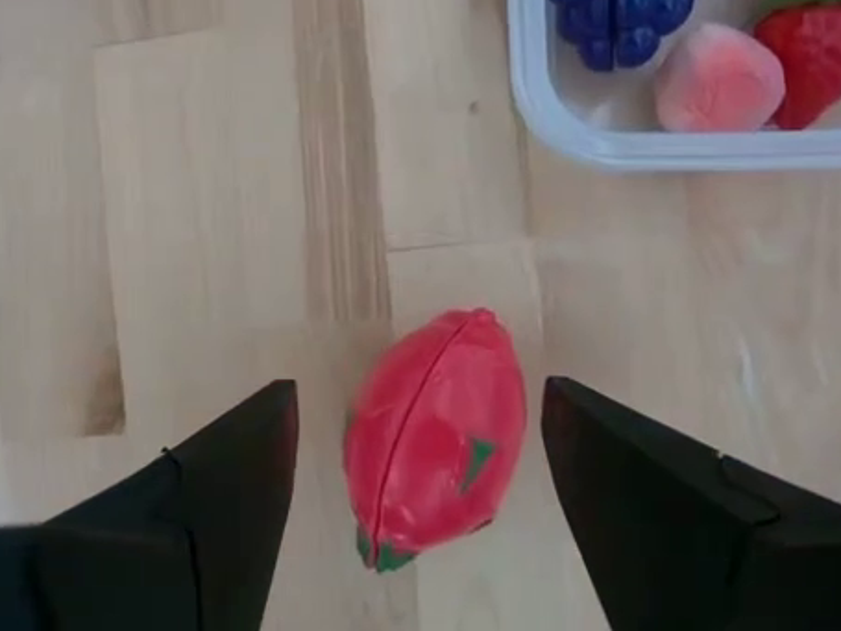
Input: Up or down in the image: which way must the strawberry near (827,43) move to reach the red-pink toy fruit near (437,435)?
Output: down
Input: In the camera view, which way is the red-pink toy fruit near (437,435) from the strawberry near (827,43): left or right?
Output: left
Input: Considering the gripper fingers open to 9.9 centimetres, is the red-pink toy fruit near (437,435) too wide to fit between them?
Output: Nope.
